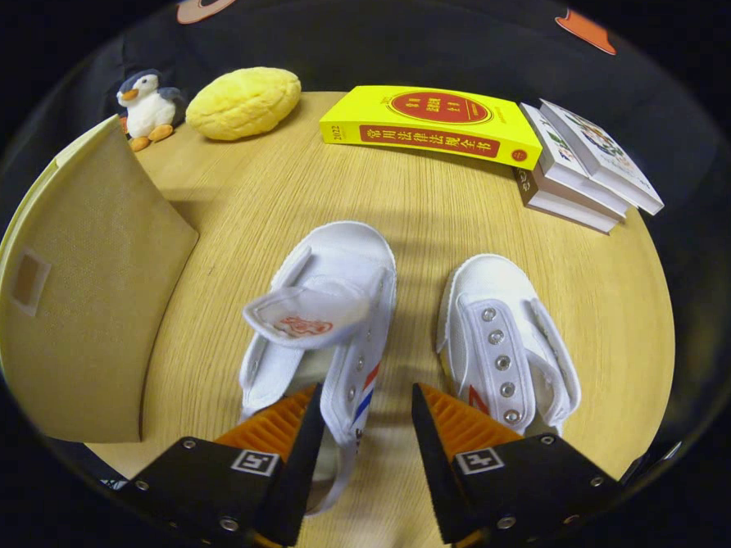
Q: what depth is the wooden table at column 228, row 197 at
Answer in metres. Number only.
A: 0.267
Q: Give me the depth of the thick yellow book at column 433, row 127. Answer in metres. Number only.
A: 0.250
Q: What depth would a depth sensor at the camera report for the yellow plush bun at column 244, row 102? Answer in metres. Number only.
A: 0.244
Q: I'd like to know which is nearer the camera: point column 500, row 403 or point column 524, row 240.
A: point column 500, row 403
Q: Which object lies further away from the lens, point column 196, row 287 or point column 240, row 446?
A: point column 196, row 287
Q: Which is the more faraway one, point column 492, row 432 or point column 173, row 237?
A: point column 173, row 237
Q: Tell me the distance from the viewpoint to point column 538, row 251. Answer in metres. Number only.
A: 0.241
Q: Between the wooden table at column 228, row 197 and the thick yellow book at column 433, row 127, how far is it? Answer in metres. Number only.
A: 0.246
